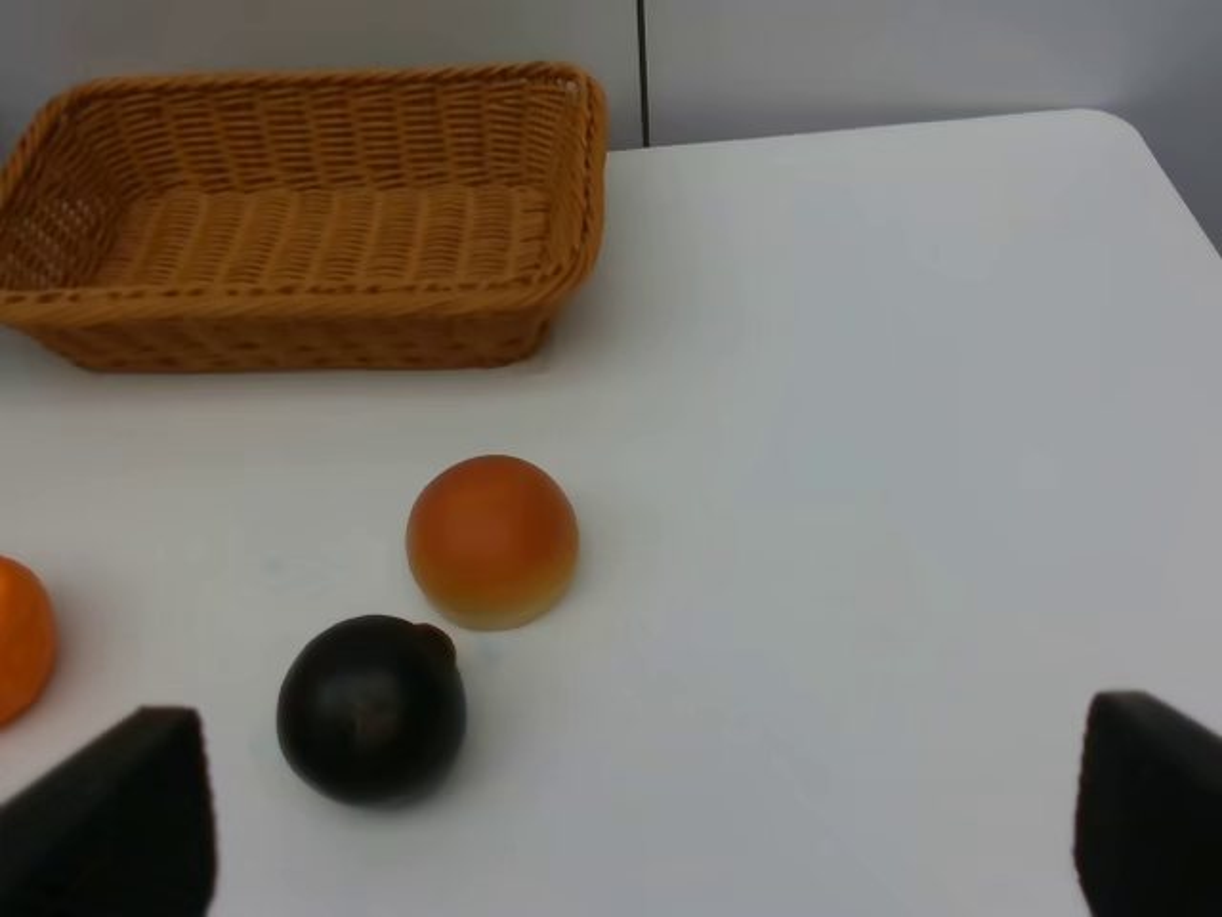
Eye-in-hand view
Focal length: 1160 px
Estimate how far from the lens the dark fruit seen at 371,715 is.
37.0 cm
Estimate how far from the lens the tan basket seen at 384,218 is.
64.9 cm
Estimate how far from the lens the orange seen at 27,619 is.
42.0 cm
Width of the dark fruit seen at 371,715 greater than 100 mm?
no
